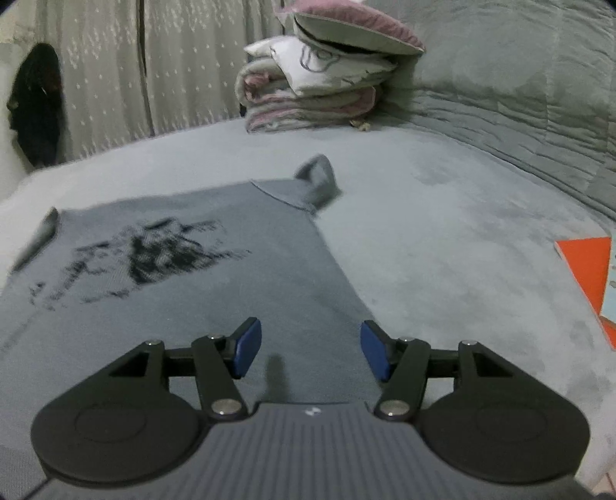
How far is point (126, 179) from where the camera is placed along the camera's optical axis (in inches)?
22.75

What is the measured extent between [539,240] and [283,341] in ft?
0.980

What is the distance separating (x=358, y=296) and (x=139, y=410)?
0.578 ft

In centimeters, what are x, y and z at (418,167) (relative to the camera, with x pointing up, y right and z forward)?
(15.3, 18.9, 46.4)

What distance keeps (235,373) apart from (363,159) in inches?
19.57

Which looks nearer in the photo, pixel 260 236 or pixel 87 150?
pixel 260 236

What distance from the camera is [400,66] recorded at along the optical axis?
74.5cm

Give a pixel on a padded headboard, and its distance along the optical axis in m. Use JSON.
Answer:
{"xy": [519, 96], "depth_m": 0.396}

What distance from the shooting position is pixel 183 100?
186.9cm

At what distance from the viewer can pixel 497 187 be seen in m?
0.374

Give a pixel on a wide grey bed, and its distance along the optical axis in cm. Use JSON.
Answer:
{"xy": [442, 246], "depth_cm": 25.8}

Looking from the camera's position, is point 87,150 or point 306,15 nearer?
point 306,15

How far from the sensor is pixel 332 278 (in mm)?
229

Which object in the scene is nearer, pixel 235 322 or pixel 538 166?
pixel 235 322

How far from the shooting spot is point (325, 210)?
33.6 centimetres

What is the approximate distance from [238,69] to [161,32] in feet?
2.497

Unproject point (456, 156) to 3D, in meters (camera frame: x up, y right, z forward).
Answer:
(0.196, 0.289, 0.497)

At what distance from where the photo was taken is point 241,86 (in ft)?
2.746

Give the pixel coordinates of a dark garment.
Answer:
(37, 103)

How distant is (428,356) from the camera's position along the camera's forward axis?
8.1 centimetres
